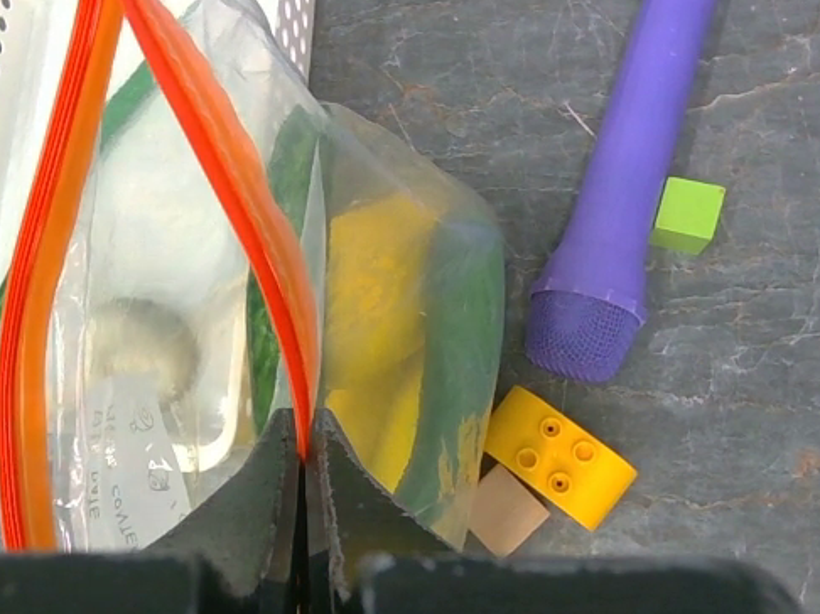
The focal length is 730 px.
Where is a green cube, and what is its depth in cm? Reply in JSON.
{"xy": [690, 206], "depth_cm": 31.6}
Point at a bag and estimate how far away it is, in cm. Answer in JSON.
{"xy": [264, 218], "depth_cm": 12.3}
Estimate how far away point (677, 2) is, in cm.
32.9
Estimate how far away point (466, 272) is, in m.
0.289
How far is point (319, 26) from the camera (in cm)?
40.7
